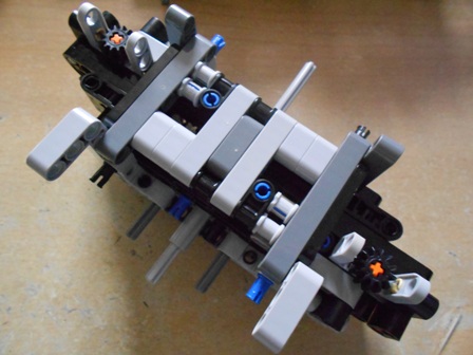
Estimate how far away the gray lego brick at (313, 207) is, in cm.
11.5
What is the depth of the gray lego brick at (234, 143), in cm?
11.9
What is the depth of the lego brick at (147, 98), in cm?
12.4
